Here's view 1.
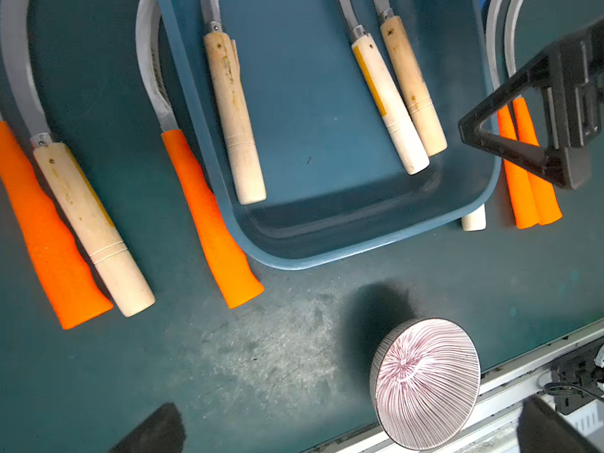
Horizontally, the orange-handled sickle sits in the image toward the left.
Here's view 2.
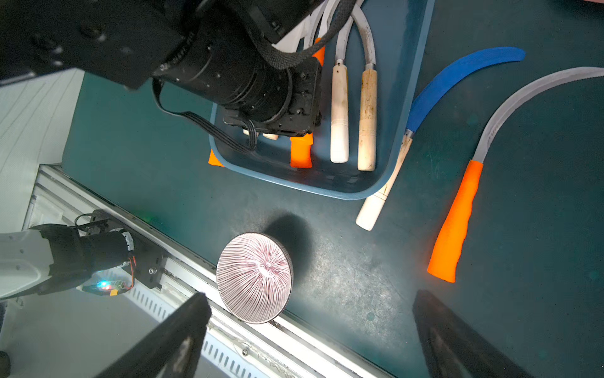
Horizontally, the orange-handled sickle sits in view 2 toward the right.
